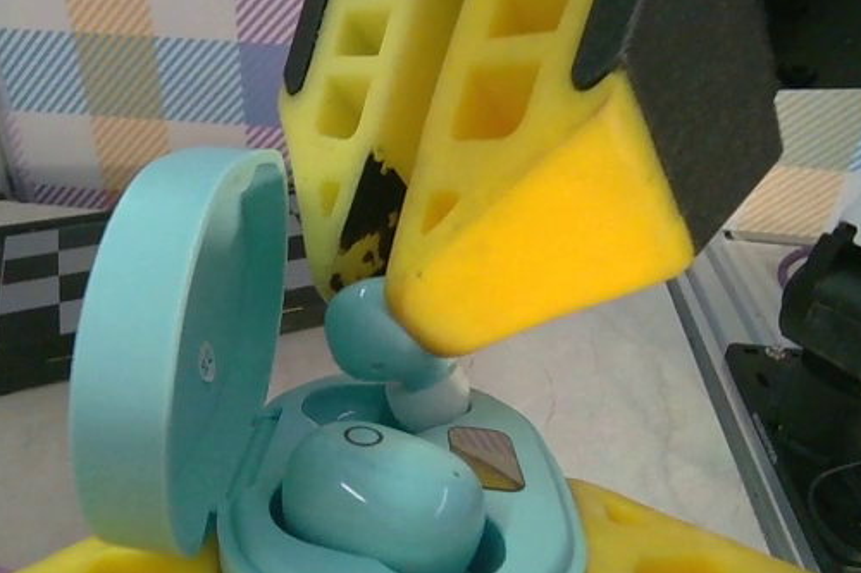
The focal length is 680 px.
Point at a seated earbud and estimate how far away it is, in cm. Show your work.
Position in the image: (374, 491)
Endpoints: (288, 463), (481, 531)
Span in pixels = √((481 − 288)² + (531 − 463)²) = 205 px
Real span ≈ 2.0 cm
Depth = focal length × real span / span in pixels = 680 × 2.0 / 205 = 6.6 cm
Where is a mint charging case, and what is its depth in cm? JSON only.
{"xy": [155, 353], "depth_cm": 5.2}
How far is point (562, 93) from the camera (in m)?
0.073
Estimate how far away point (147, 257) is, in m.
0.053
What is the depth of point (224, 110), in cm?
71.6
